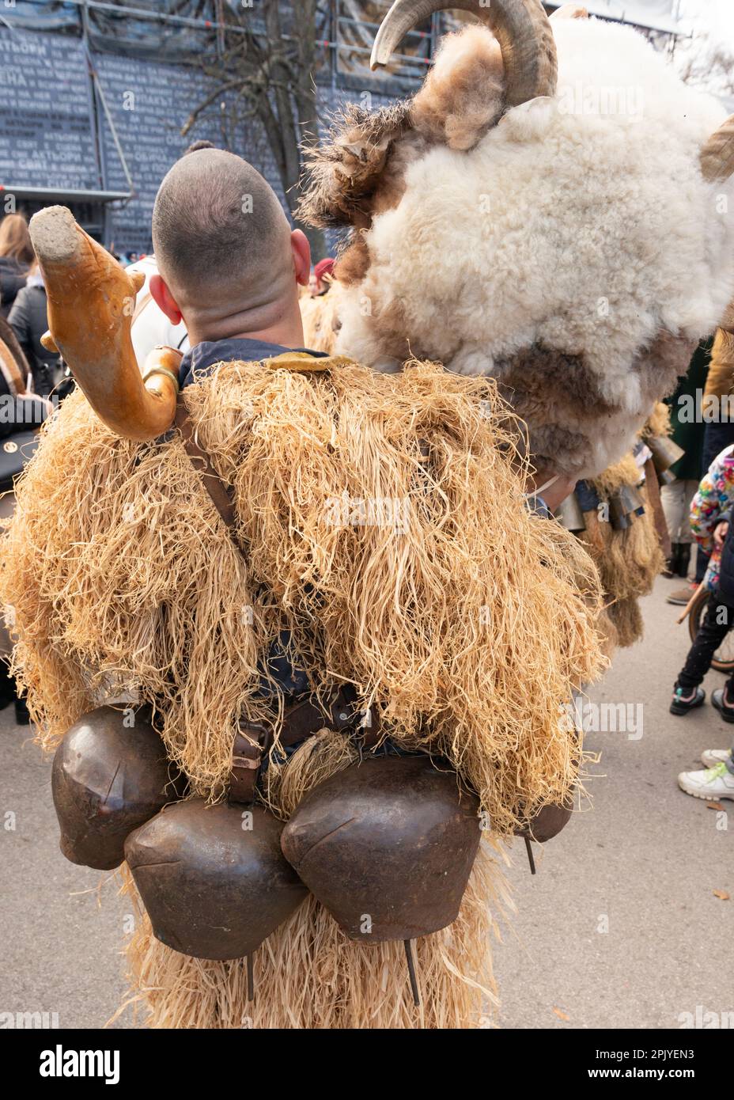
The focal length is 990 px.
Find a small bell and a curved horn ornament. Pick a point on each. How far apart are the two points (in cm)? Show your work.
Small bell: pixel (107, 786), depth ~ 135.5 cm
Curved horn ornament: pixel (99, 328), depth ~ 111.1 cm
Difference in the image plane ~ 57.7 cm
Depth difference = 135.5 - 111.1 = 24.4 cm
Total distance = sqrt(difference in the image plane**2 + depth difference**2) = sqrt(57.7**2 + 24.4**2) = 62.6 cm
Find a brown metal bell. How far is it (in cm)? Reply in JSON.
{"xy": [387, 846], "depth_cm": 124.4}
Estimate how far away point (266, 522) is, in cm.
125.0
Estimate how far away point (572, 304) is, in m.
1.32
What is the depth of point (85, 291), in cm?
108.1
